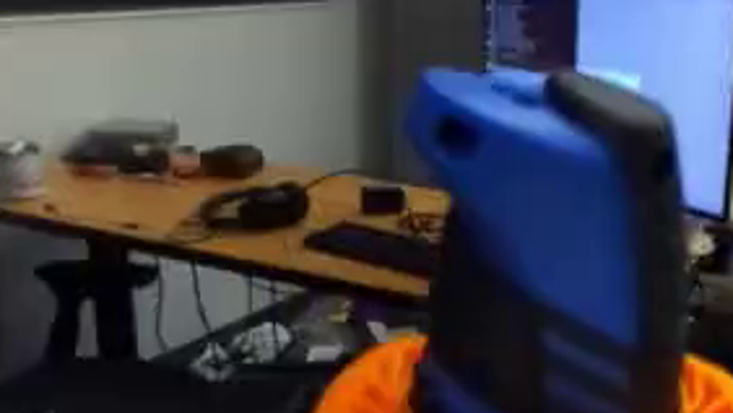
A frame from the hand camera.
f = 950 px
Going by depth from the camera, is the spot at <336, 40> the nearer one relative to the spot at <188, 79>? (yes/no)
No

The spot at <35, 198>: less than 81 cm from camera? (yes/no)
No

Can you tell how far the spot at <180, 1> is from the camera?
Around 261 cm

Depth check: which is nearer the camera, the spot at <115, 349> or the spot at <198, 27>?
The spot at <115, 349>

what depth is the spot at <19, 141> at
Around 226 cm

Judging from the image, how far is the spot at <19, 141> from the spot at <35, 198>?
Around 32 cm

